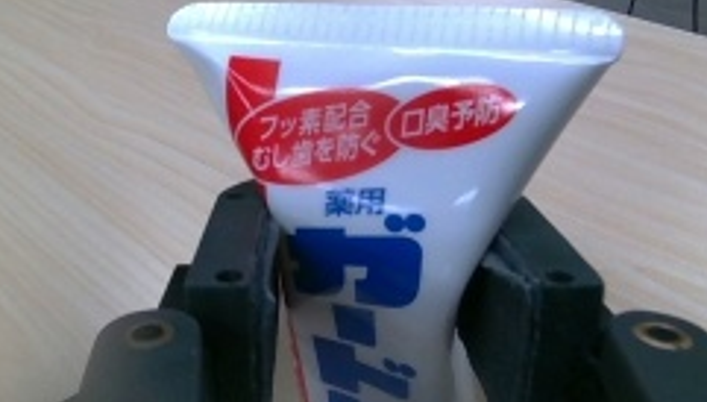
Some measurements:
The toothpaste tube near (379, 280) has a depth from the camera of 0.087 m.
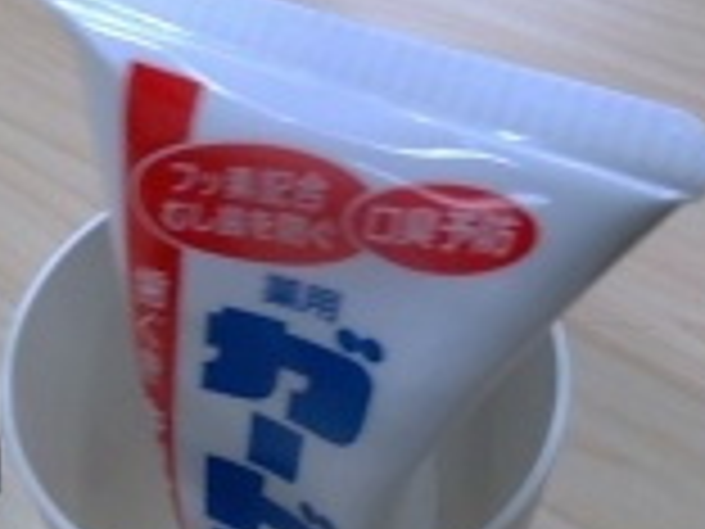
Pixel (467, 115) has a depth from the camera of 0.083 m.
